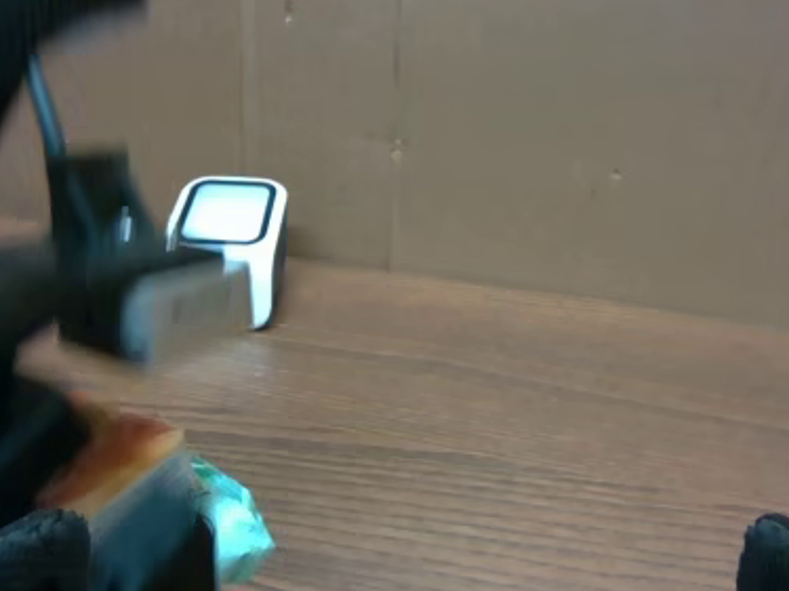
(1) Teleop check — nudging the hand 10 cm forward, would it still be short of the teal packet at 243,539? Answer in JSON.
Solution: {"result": false}
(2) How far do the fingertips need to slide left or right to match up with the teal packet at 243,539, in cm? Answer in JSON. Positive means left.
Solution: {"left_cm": 5}
